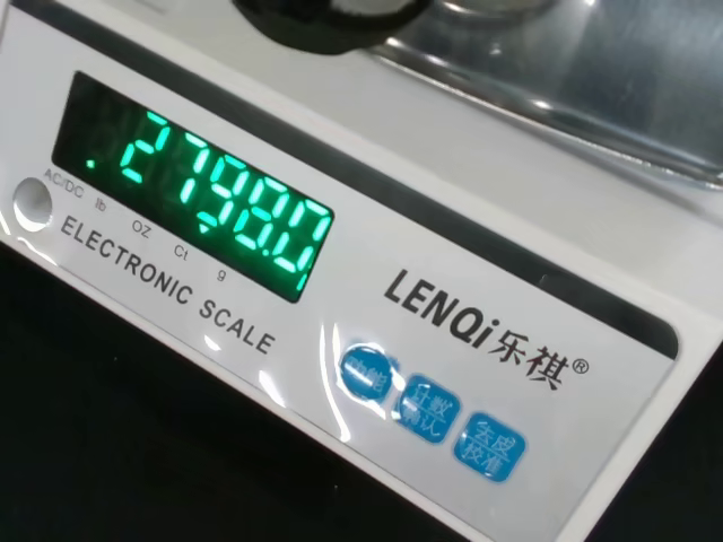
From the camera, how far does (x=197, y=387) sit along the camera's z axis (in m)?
0.197

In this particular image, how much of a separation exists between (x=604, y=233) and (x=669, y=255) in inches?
0.51

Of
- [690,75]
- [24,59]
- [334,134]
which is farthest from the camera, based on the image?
[24,59]

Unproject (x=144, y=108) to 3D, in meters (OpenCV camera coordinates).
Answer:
(-0.054, -0.040, 0.169)

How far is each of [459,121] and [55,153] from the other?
10.6 centimetres

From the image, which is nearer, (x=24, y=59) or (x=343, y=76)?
(x=343, y=76)

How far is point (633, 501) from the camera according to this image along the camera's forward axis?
0.587 ft

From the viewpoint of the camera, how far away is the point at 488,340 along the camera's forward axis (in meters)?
0.150

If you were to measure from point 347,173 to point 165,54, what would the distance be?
5.3 cm

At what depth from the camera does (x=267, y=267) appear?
6.53 inches

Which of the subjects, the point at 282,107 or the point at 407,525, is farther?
the point at 407,525

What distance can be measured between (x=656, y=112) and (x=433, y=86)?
0.045 m

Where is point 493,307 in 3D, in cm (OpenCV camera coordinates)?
(2.8, 0.8, 14.9)

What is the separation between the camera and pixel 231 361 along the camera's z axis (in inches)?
6.85

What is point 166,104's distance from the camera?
167 mm

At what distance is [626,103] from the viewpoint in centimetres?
13.6

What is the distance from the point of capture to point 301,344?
0.546ft

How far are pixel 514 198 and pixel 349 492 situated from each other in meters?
0.093

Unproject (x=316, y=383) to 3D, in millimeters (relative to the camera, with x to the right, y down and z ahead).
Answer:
(-12, 27, 167)

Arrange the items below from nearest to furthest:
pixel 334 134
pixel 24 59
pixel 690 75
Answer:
pixel 690 75 < pixel 334 134 < pixel 24 59

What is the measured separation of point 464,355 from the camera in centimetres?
15.3

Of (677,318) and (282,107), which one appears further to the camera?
(282,107)

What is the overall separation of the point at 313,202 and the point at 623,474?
0.089 meters
